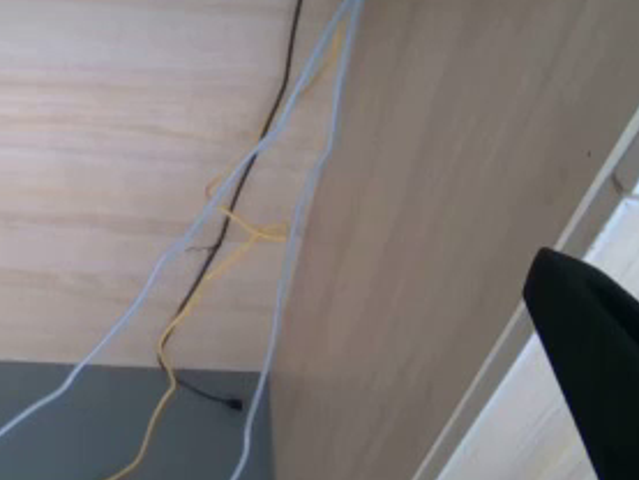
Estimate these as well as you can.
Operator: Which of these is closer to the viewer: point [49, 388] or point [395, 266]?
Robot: point [395, 266]
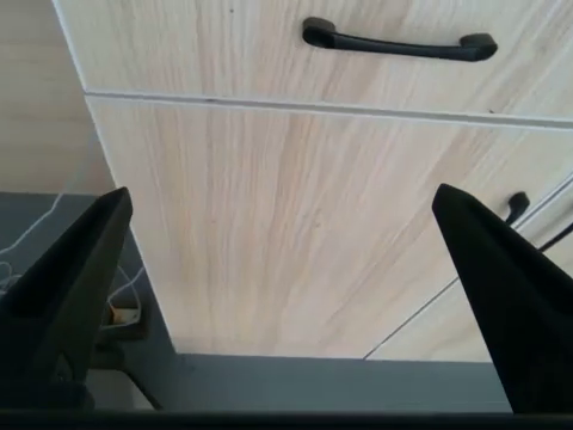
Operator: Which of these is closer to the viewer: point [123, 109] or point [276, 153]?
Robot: point [123, 109]
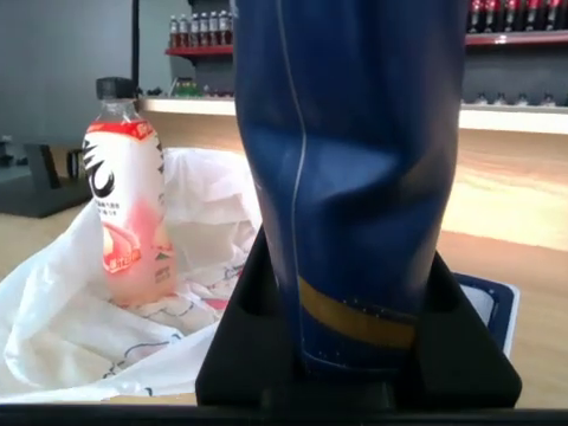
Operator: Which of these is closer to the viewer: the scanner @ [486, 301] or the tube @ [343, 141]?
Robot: tube
